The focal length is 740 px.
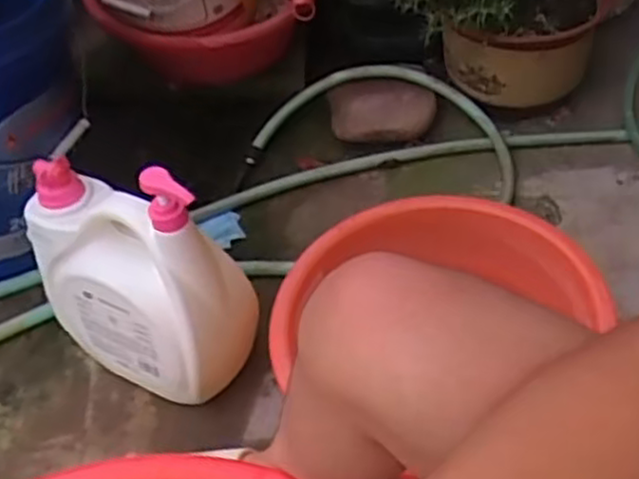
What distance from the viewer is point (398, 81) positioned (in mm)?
1165

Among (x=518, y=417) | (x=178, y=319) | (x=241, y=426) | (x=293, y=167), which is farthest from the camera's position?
(x=293, y=167)

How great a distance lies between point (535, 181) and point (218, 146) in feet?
1.613

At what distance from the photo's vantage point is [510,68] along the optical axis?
1.031m

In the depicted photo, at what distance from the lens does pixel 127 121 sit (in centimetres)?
118.2

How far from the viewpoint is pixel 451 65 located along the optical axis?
1.118 metres

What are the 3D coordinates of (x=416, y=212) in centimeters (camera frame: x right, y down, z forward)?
(11.7, -3.3, 88.7)

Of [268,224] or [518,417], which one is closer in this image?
[518,417]

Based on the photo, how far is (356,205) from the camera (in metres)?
1.111

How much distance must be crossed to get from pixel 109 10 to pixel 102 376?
1.869 feet

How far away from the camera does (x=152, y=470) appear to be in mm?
635

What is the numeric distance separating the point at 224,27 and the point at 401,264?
0.848 m

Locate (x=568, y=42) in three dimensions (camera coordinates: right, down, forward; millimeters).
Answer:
(348, -276, 1003)

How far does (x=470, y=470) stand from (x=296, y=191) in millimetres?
835

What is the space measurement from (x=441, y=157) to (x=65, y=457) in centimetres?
64.8

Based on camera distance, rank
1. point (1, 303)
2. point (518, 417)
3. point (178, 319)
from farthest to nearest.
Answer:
1. point (1, 303)
2. point (178, 319)
3. point (518, 417)

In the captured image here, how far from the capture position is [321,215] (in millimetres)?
1093

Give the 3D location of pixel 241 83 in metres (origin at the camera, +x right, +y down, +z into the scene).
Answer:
(-0.129, -0.260, 1.234)

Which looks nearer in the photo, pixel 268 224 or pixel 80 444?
pixel 80 444

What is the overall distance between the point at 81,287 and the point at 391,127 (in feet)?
1.739

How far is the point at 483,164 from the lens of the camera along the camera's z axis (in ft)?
3.560

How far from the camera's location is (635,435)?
30.9 cm

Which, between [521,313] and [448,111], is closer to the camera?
[521,313]
